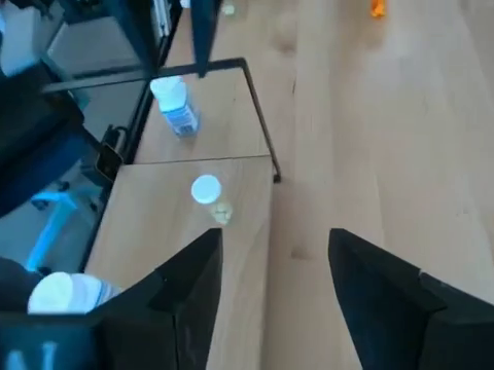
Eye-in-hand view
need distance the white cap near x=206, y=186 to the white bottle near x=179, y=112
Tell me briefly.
Close to 184 mm.
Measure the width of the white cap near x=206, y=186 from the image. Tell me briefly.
27 mm or so.
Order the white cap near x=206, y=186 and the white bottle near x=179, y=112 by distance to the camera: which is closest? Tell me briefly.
The white cap, by the look of it.
